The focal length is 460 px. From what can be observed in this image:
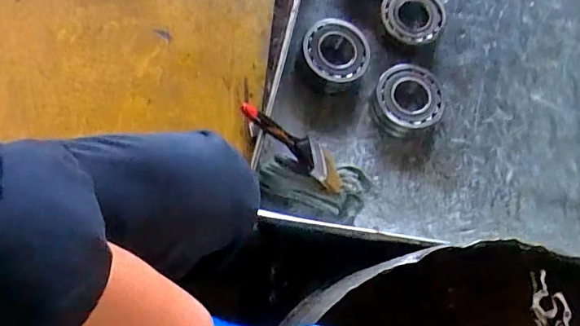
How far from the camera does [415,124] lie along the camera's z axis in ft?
2.404

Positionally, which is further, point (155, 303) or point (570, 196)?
point (570, 196)

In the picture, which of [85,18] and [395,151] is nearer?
[395,151]

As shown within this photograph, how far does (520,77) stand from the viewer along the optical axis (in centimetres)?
80.9

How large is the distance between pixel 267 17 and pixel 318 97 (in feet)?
0.774

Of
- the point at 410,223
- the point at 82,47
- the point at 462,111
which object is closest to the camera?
the point at 410,223

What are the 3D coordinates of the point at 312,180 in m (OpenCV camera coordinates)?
(0.033, 0.026, 0.677)

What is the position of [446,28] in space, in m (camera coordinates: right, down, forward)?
(0.278, -0.239, 0.813)

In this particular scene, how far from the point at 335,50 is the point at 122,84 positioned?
405mm

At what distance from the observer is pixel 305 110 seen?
2.656ft

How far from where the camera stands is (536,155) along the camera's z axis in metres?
0.769

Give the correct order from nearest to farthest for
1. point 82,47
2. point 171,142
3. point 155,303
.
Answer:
point 155,303, point 171,142, point 82,47

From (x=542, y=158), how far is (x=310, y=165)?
1.338 ft

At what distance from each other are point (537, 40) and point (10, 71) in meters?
0.975

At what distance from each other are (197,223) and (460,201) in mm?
512

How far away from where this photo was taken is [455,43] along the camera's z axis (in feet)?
2.679

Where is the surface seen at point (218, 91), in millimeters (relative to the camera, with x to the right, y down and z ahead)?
(-131, -131, 844)

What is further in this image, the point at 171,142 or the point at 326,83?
the point at 326,83

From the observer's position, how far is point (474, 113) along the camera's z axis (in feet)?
2.583

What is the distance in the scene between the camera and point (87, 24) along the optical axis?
88.2cm

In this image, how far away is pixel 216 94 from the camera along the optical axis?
2.765ft

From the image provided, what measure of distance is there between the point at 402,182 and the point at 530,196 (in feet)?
0.687

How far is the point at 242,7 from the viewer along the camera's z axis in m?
0.928
